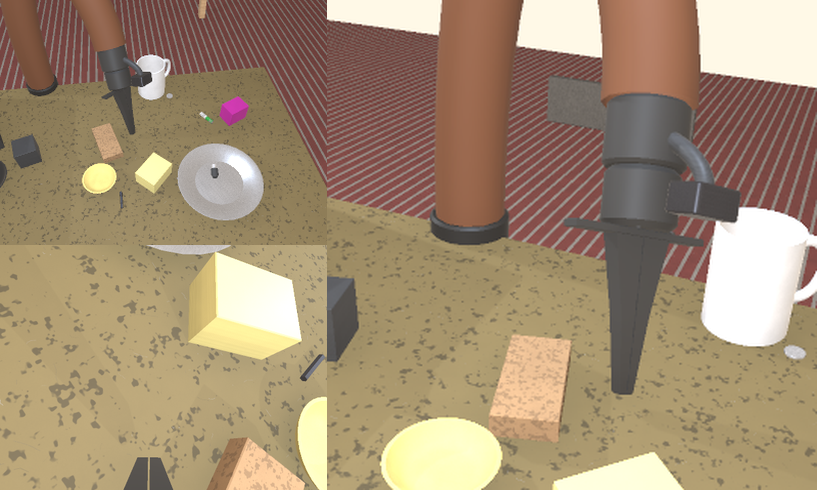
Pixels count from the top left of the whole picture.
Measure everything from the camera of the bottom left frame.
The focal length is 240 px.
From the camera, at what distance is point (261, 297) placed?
17.8 cm

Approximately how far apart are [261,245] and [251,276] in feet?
0.39

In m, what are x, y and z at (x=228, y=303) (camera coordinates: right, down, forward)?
(0.043, -0.043, 0.163)

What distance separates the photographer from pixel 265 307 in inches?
6.91

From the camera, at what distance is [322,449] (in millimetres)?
202

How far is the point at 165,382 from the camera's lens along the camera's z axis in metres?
0.17

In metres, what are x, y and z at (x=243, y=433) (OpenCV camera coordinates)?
(0.060, 0.049, 0.184)

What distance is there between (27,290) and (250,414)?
0.604 feet

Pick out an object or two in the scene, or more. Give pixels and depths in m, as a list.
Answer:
- box (241, 309): 0.166 m

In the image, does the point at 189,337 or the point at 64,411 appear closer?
the point at 64,411

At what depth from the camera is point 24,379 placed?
0.455ft

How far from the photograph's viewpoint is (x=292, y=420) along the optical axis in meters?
0.21

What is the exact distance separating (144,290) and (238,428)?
12.9 cm

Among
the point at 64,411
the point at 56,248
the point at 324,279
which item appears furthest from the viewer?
the point at 324,279

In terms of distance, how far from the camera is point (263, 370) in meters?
0.21

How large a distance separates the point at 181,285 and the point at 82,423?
13.8cm

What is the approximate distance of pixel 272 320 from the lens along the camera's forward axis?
174mm

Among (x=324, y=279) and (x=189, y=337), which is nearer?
(x=189, y=337)
